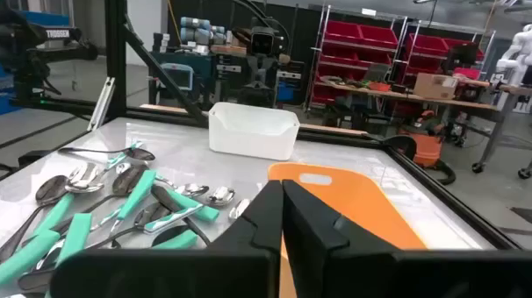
**End effector frame, image vertical: up or down toward the wide green handle near <24, 259>?**
Should be down.

**How far is the solid teal-handled utensil near <140, 192> displaced sideways from the gripper fingers (cm)?**
Something like 16.3cm to the left.

**From the jaws, how far left or right is the wide green handle near <24, 259> (cm)?**
Best guess: 21.6cm to the left.

**How far does the dark spoon near <51, 192> sit from the gripper fingertips (cm)?**
38.2cm away.

